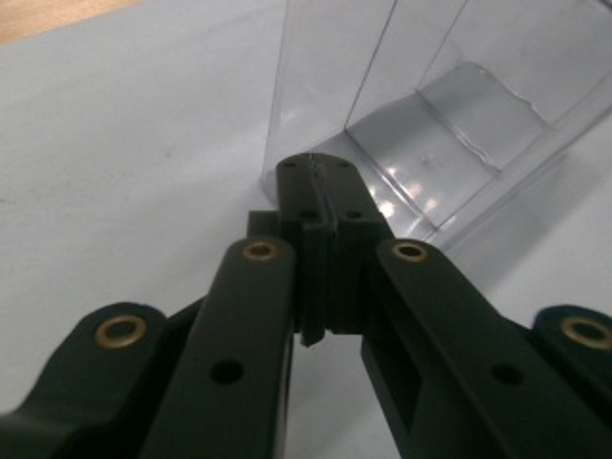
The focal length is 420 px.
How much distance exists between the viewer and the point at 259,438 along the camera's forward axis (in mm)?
46

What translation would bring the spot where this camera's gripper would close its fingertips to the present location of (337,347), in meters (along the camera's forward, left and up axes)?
(0.016, -0.010, -0.039)

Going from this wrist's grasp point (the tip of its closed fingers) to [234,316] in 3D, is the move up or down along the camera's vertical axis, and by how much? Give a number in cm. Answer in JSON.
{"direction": "down", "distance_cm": 1.8}

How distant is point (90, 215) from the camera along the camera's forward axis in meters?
0.127

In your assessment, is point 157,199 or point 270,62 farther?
point 270,62

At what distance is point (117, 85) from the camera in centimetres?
15.2

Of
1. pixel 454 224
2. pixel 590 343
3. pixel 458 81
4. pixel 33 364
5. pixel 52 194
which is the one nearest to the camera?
pixel 590 343

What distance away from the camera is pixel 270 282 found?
7.2cm

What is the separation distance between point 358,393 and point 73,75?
14.9cm

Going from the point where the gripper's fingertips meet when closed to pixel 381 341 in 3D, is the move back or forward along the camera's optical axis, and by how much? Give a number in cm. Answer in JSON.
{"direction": "back", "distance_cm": 2.4}

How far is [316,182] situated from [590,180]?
0.131 m

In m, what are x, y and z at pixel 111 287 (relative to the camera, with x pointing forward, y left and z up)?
(0.119, 0.057, -0.017)

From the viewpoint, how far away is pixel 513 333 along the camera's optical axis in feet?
0.206

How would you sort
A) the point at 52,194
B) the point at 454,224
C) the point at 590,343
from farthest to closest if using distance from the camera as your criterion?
1. the point at 454,224
2. the point at 52,194
3. the point at 590,343

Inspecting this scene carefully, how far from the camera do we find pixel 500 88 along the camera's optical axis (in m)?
0.194

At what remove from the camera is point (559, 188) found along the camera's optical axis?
0.168m

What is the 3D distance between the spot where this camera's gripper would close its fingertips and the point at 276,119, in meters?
0.064

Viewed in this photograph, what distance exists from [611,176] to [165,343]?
18.9cm

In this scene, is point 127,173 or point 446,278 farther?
point 127,173

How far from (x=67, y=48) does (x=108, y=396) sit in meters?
0.154

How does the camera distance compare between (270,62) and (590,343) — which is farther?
(270,62)

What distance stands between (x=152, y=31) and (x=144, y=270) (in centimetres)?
10.5

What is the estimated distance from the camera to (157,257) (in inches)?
4.94

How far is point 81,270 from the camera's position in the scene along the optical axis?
0.119m

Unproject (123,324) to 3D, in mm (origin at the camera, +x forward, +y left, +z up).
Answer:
(64, 29, -15)

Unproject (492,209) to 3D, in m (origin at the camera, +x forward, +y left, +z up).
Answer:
(0.157, -0.069, 0.007)

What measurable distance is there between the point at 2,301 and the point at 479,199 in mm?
161
